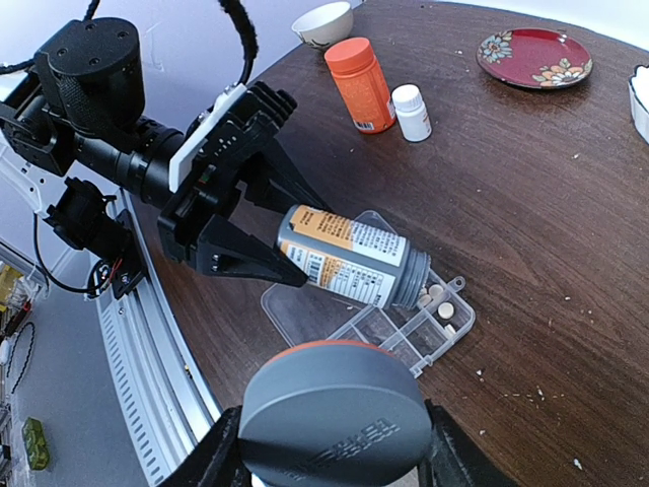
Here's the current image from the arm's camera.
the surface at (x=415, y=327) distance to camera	253 mm
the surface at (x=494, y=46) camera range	388 mm
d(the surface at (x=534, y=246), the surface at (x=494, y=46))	312 mm
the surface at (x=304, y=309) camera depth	309 mm
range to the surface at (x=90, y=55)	142 mm
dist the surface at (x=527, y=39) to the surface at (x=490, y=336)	417 mm
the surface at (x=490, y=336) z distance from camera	232 mm
